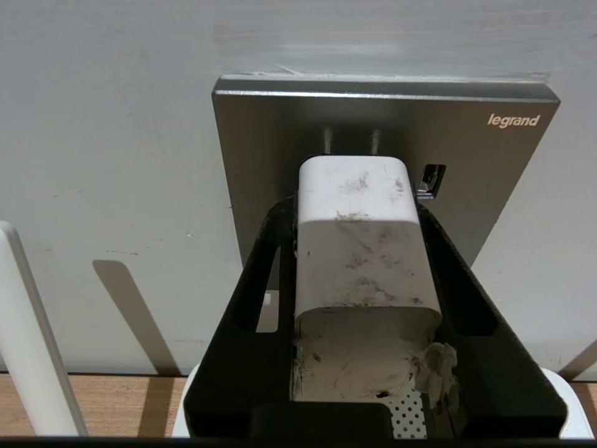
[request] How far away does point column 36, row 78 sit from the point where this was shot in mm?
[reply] About 115 mm
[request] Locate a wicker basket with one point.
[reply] Can't see any wicker basket
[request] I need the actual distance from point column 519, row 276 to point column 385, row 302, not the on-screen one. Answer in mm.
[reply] About 121 mm
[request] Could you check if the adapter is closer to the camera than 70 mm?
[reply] Nope
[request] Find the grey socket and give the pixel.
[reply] column 494, row 167
